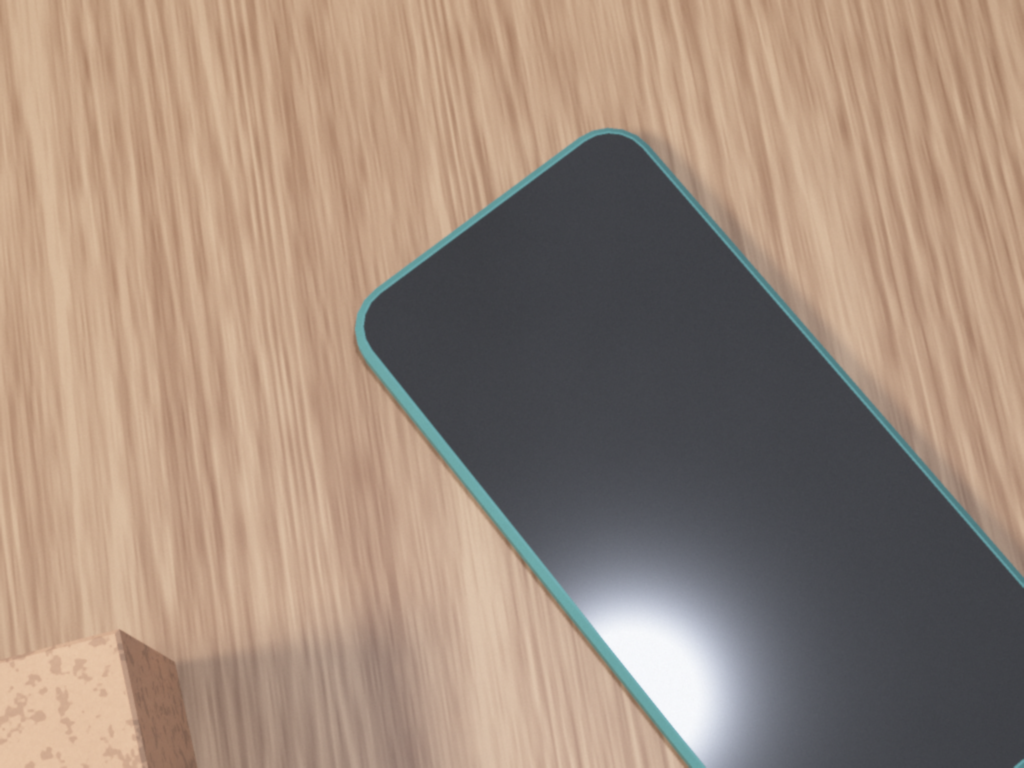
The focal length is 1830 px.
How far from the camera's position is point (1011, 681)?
0.369m

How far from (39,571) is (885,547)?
0.578 feet

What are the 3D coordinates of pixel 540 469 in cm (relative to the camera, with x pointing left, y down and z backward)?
(-0.6, 1.8, -38.1)

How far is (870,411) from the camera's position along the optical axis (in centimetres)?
38.4

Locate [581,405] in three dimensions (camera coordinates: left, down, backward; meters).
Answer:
(-0.015, 0.005, -0.384)

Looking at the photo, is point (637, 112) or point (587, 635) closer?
point (587, 635)

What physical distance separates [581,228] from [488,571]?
0.076 meters

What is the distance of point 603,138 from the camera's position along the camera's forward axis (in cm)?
40.0

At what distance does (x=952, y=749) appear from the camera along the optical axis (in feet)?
1.200

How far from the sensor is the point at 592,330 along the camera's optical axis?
389mm

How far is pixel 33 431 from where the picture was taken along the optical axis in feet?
1.286

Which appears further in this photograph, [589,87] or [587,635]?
[589,87]

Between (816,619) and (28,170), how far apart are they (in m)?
0.197

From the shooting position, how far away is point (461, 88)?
1.351 feet

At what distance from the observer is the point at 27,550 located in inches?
15.18

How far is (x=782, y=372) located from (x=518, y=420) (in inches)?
2.23

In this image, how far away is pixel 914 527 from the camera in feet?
1.238

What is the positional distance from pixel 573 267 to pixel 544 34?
0.059 m

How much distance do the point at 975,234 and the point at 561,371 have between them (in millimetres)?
97

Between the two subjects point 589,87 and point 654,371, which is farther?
point 589,87

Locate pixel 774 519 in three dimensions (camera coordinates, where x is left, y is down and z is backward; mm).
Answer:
(-54, 28, -378)
